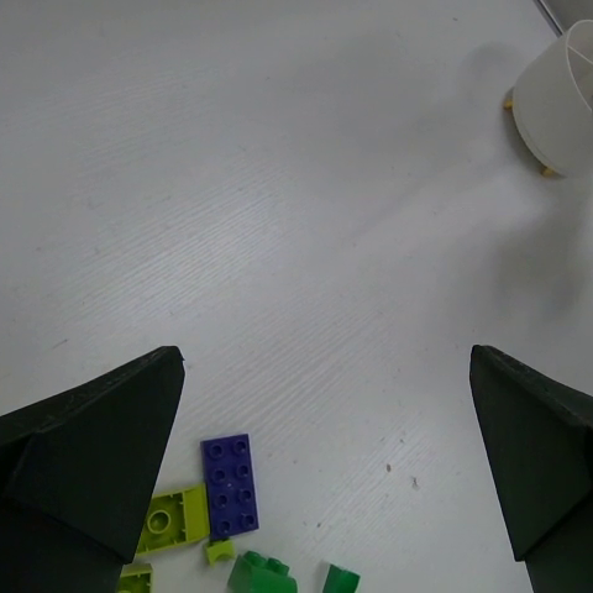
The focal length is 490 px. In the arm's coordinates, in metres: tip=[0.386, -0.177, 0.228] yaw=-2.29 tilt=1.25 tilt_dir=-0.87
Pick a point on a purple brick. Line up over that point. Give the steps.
Purple brick: pixel (224, 456)
Going straight down, the gripper lands at: (208, 417)
Gap right in the picture ~ 0.011 m
Gap up in the picture ~ -0.026 m
Picture right, in the arm's axes = (cos(yaw), sin(yaw)) = (cos(-2.29), sin(-2.29)) = (-0.659, -0.752)
Picture up, in the arm's axes = (-sin(yaw), cos(yaw)) = (0.752, -0.659)
Move = gap right * picture right + gap up * picture up = 0.011 * (-0.659, -0.752) + (-0.026) * (0.752, -0.659) = (-0.027, 0.009) m
Target = tip + move = (0.386, -0.177) + (-0.027, 0.009) = (0.359, -0.168) m
Distance to move = sqrt((-0.027)**2 + 0.009**2) = 0.028 m
Already lined up (within 0.02 m)? 0.028 >= 0.02, so no
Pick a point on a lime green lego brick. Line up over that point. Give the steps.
Lime green lego brick: pixel (178, 519)
Going straight down, the gripper lands at: (208, 417)
Gap right in the picture ~ -0.016 m
Gap up in the picture ~ -0.063 m
Picture right, in the arm's axes = (cos(yaw), sin(yaw)) = (cos(-2.29), sin(-2.29)) = (-0.659, -0.752)
Picture up, in the arm's axes = (-sin(yaw), cos(yaw)) = (0.752, -0.659)
Move = gap right * picture right + gap up * picture up = -0.016 * (-0.659, -0.752) + (-0.063) * (0.752, -0.659) = (-0.037, 0.054) m
Target = tip + move = (0.386, -0.177) + (-0.037, 0.054) = (0.349, -0.123) m
Distance to move = sqrt((-0.037)**2 + 0.054**2) = 0.065 m
Already lined up (within 0.02 m)? 0.065 >= 0.02, so no
